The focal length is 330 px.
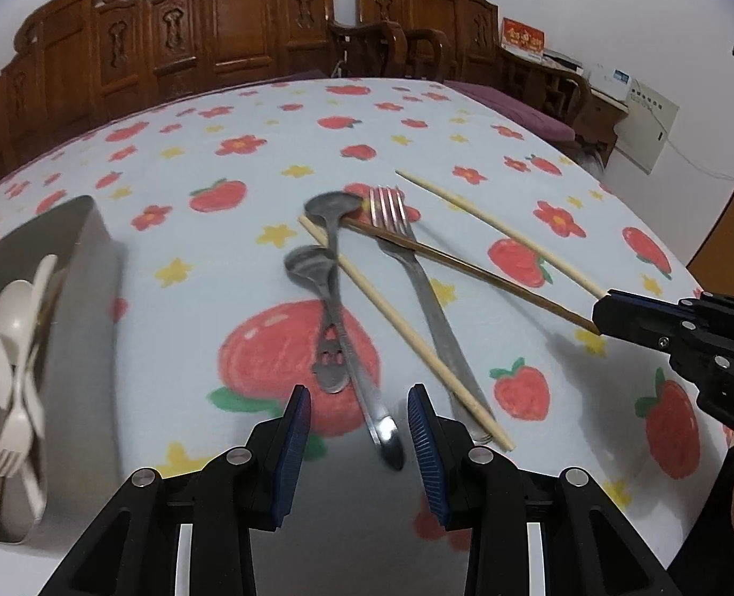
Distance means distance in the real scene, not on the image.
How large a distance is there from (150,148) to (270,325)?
0.34m

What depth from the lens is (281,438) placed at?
86 millimetres

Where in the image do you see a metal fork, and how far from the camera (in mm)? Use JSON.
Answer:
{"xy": [425, 291], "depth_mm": 188}

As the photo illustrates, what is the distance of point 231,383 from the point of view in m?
0.14

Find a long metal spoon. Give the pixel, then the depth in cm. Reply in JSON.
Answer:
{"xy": [356, 366], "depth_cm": 15.3}

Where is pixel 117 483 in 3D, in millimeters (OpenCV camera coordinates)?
(-110, 80, 94)

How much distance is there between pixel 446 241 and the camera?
22.3 cm

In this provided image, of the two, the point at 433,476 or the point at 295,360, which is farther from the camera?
the point at 295,360

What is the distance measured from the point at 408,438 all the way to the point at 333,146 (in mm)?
289

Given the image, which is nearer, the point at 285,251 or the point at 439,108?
the point at 285,251

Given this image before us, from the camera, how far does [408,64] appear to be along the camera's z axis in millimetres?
779

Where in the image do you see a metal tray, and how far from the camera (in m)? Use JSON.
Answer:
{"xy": [95, 280], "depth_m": 0.135}

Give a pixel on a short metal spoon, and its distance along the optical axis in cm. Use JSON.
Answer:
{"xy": [327, 318], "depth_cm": 17.0}

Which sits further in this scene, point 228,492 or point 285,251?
point 285,251

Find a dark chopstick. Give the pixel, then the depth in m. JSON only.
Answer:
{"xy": [467, 267], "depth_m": 0.203}

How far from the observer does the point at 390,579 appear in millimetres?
91

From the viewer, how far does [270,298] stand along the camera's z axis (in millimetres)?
177

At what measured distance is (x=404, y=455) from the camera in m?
0.13

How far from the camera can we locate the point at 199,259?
0.631ft

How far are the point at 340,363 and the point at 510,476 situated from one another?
101 millimetres

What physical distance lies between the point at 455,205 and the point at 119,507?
275mm

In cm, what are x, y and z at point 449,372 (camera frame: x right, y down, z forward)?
(3.9, 3.5, 15.0)
